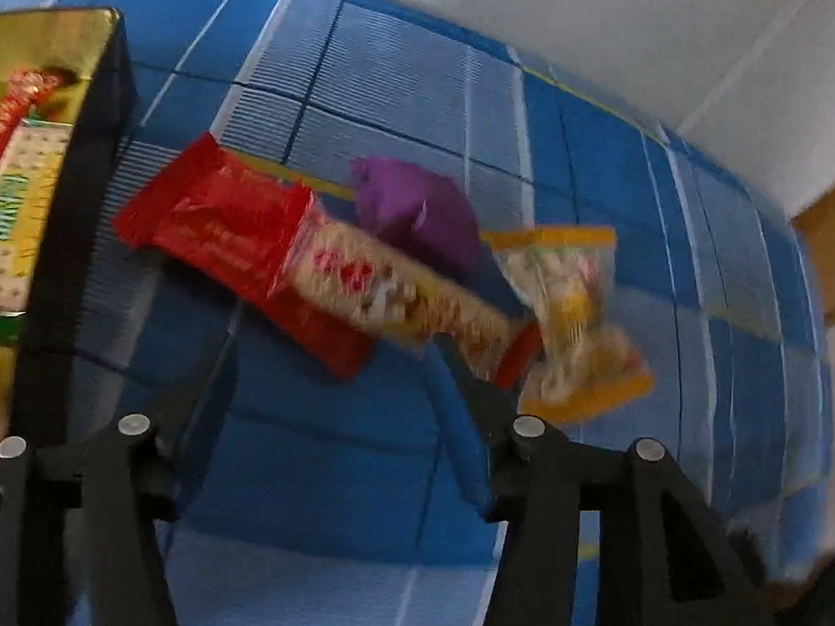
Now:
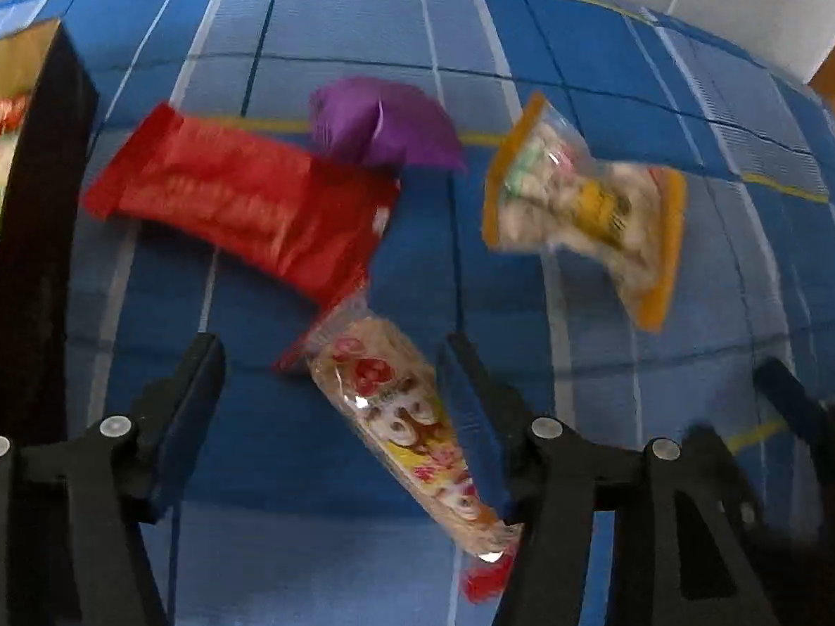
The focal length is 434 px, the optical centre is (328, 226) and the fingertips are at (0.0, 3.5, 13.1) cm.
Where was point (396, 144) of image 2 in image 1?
[430, 241]
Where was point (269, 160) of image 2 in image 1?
[307, 225]
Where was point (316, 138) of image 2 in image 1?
[360, 214]
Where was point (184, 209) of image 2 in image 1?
[220, 258]
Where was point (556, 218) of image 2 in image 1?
[544, 331]
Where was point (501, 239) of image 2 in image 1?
[493, 339]
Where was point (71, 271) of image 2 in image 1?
[87, 285]
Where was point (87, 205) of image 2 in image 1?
[115, 223]
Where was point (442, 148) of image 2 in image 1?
[467, 251]
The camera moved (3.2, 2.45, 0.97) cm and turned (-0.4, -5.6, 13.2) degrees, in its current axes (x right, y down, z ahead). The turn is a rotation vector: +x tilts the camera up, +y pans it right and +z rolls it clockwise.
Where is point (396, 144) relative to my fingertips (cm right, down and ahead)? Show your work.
Match in image 1: (430, 241)
Lens distortion: small
Corrected for the turn = (430, 241) rotated by (0.4, 5.6, -13.2) degrees = (476, 209)
Disparity in x = 476 − 396 = 80 px
Pixels from centre = 476 − 328 = 148 px
Depth = (focal length × move right − pixels from centre × move ahead) / disparity = (434 × 3.2 − 148 × 0.97) / 80 = (1388.8 − 143.56) / 80 = 1245.24 / 80 = 15.6 cm
Right of the camera = (x − centre x) × depth / focal length = (396 − 328) × 15.6 / 434 = 2.4 cm
Down from the camera = (y − centre y) × depth / focal length = (144 − 226) × 15.6 / 434 = -2.9 cm
Offset = (right, down, depth) − fingertips = (2.4, -2.9, 15.6) − (0.0, 3.5, 13.1) = (2.4, -6.4, 2.5) cm
Is that point where the fingertips would close? no
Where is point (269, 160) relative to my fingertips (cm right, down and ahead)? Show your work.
Match in image 1: (307, 225)
Lens distortion: small
Corrected for the turn = (307, 225) rotated by (0.4, 5.6, -13.2) degrees = (349, 222)
Disparity in x = 349 − 269 = 80 px
Pixels from centre = 349 − 328 = 21 px
Depth = (focal length × move right − pixels from centre × move ahead) / disparity = (434 × 3.2 − 21 × 0.97) / 80 = (1388.8 − 20.37) / 80 = 1368.43 / 80 = 17.1 cm
Right of the camera = (x − centre x) × depth / focal length = (269 − 328) × 17.1 / 434 = -2.3 cm
Down from the camera = (y − centre y) × depth / focal length = (160 − 226) × 17.1 / 434 = -2.6 cm
Offset = (right, down, depth) − fingertips = (-2.3, -2.6, 17.1) − (0.0, 3.5, 13.1) = (-2.3, -6.1, 4.0) cm
Is that point where the fingertips would close? no
